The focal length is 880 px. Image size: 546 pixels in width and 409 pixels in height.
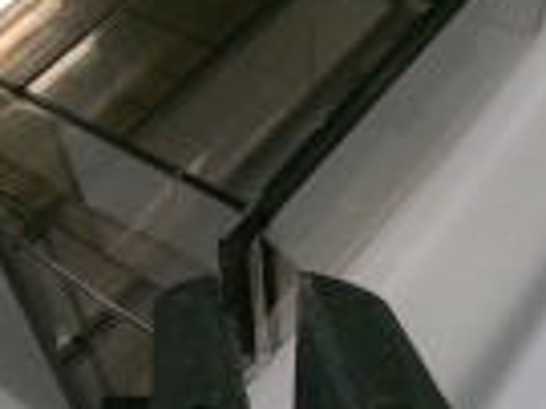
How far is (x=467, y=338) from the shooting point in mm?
199

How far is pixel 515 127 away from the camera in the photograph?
0.788ft

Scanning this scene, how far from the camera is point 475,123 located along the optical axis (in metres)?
0.24

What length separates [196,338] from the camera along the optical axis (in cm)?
8.6

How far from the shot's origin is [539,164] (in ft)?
0.76

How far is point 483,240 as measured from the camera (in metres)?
0.22

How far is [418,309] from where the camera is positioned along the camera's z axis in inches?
8.04

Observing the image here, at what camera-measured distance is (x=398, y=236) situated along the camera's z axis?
0.22 metres

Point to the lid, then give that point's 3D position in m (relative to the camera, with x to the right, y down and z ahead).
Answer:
(244,249), at (-0.003, 0.005, 0.088)
